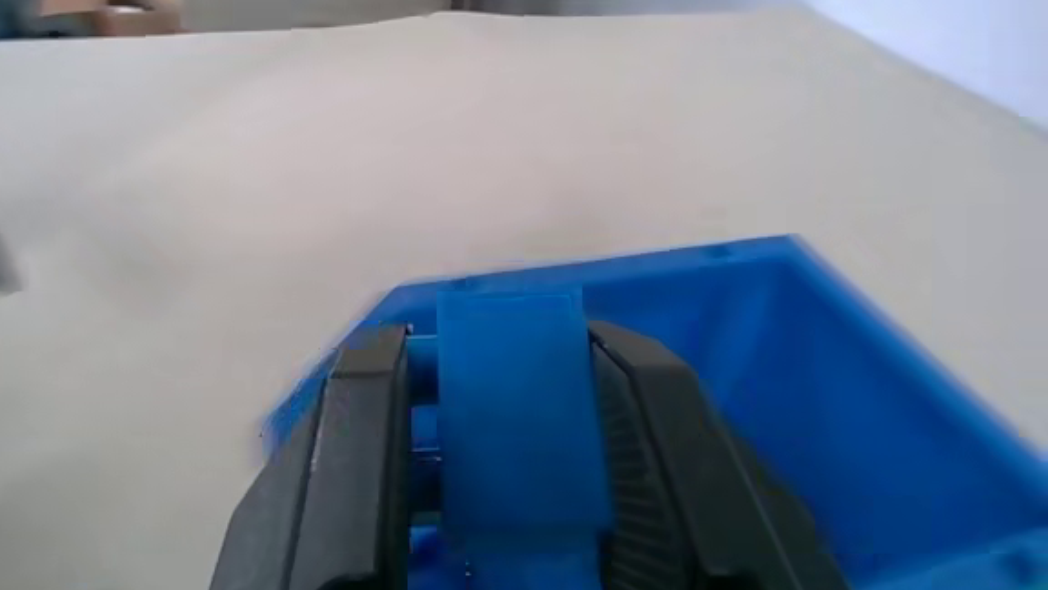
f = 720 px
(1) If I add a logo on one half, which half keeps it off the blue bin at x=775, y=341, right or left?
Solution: Left.
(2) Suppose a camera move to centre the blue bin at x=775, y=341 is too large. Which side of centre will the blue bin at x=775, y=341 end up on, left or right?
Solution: Left.
